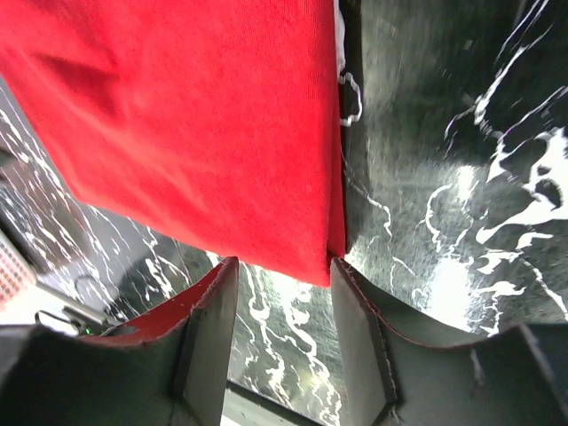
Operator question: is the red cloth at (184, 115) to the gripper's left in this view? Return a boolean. true
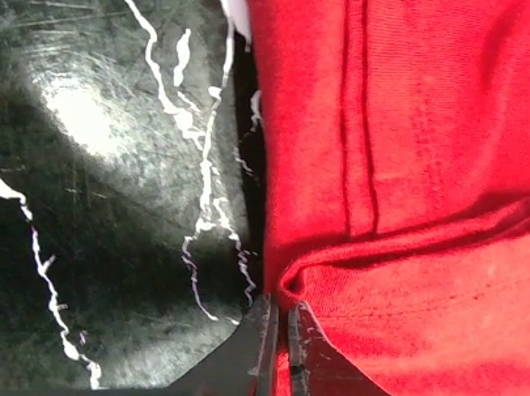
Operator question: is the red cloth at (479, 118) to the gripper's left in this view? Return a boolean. false
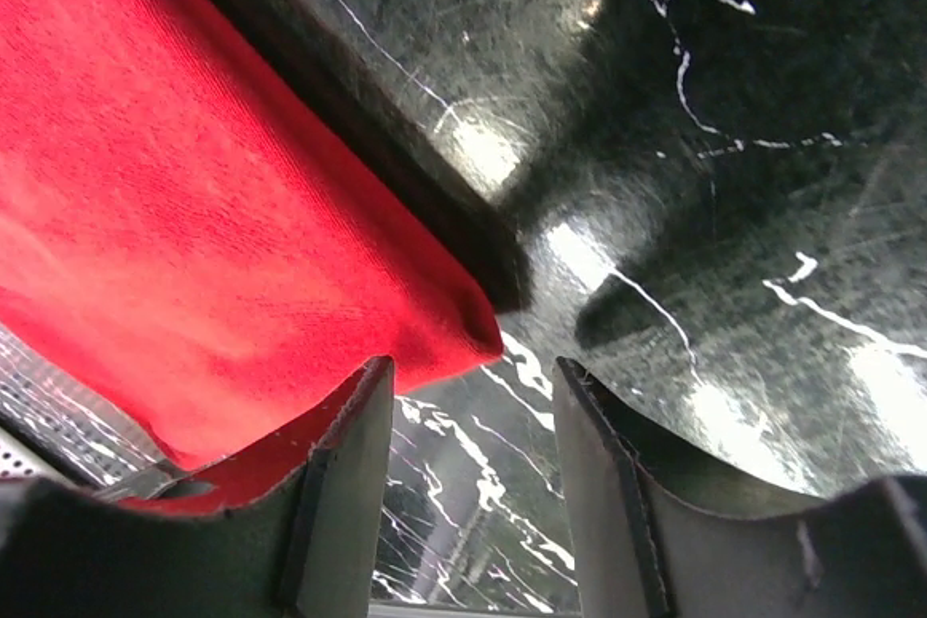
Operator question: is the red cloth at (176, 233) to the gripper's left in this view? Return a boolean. true
